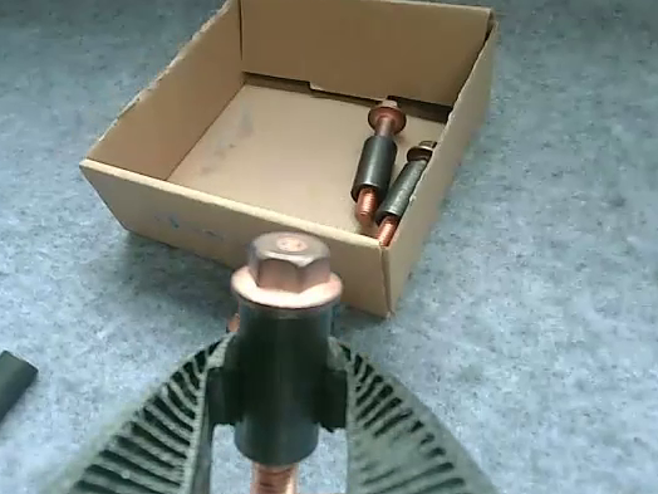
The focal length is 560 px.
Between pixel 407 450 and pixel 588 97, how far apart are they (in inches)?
10.74

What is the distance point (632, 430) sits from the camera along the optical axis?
20.2 centimetres

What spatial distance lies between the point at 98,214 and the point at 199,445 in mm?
251

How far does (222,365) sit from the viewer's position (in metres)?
0.112

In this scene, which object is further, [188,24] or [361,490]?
[188,24]

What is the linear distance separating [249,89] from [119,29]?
154mm

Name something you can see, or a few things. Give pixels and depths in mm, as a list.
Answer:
- copper bolt [285, 277]: 109 mm
- box [239, 223]: 235 mm
- black sleeve [276, 406]: 112 mm

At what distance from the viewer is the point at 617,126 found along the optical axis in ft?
0.949

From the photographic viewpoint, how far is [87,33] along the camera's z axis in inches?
17.34

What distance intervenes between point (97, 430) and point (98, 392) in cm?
1.7

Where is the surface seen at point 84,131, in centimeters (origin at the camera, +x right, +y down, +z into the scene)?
(-15.8, -7.5, 36.3)

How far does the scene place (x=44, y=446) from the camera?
0.767 ft

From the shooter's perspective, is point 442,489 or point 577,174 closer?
point 442,489

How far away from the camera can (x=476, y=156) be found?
0.960 ft

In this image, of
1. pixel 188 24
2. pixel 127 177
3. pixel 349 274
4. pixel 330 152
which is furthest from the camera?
pixel 188 24

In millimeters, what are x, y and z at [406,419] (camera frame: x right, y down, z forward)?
(13, 29, 98)

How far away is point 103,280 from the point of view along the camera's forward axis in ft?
0.928

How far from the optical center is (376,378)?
0.360ft
